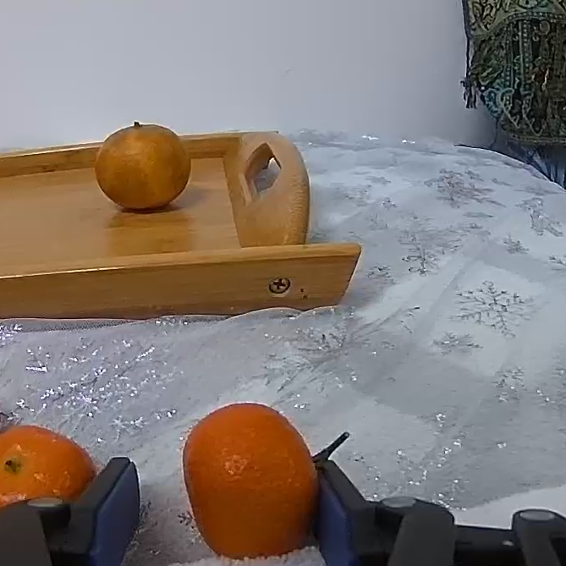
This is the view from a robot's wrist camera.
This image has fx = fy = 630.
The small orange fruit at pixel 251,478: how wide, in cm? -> 2.7 cm, roughly.
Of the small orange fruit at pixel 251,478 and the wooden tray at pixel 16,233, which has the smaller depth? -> Should be the small orange fruit.
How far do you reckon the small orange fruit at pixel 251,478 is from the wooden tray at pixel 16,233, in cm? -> I get 26.2 cm.
